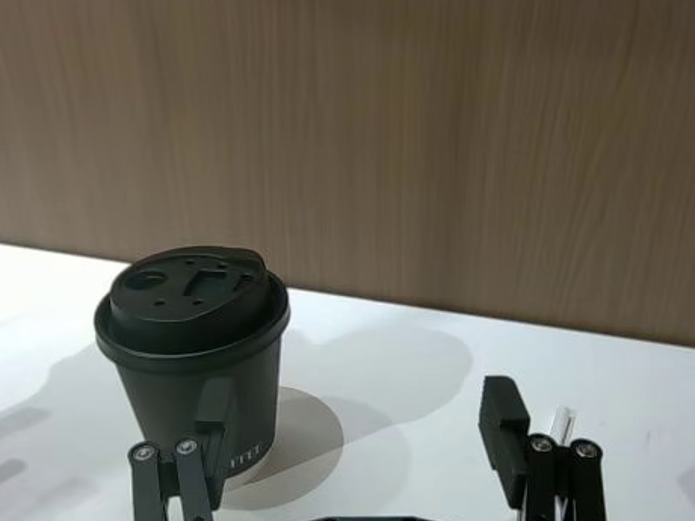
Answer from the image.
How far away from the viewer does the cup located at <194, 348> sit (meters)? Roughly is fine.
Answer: 0.24 m.
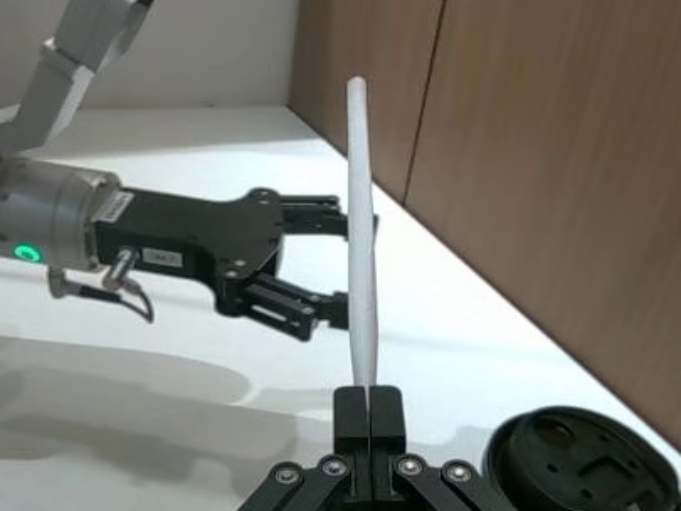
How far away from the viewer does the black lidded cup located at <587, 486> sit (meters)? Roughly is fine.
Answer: 0.28 m.
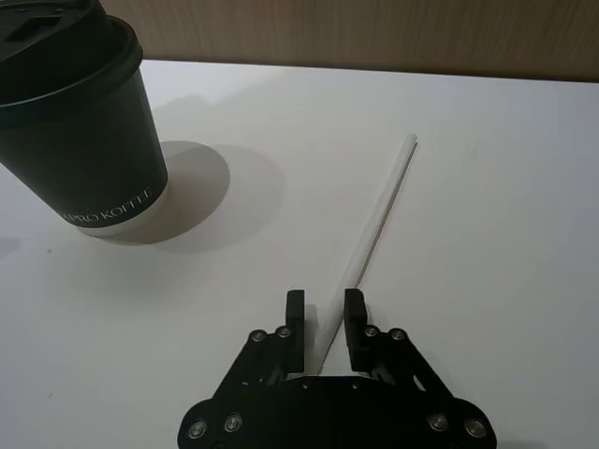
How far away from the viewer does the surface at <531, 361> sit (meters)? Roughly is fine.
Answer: 0.16 m.
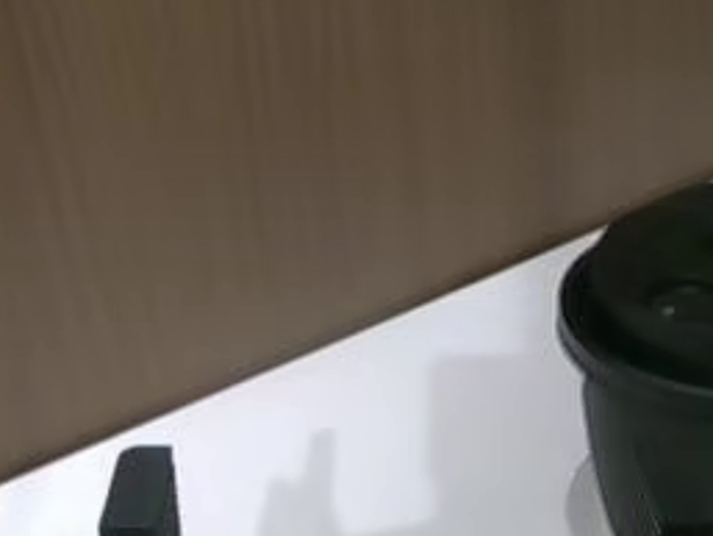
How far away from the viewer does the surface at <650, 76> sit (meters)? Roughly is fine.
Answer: 0.49 m.
